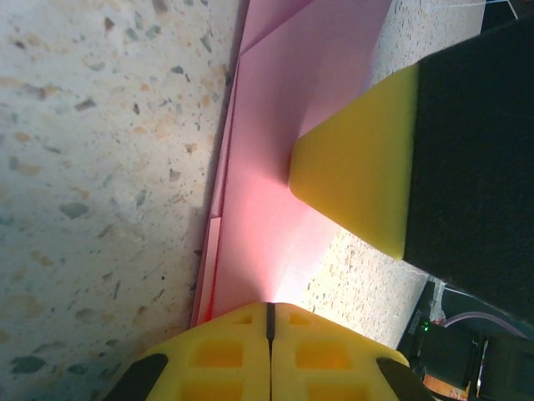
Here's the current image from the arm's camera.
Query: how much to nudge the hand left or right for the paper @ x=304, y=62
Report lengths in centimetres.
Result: 1.0 cm right
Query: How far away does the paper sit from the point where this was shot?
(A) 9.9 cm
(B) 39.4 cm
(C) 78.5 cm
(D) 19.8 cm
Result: (A) 9.9 cm
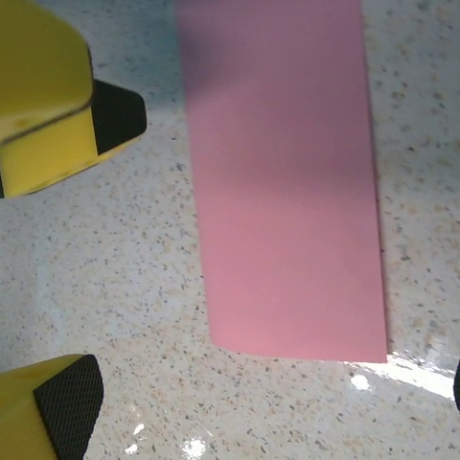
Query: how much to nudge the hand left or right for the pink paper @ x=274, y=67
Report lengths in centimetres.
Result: 0.1 cm left
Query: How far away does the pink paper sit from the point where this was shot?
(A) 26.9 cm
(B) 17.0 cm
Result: (B) 17.0 cm
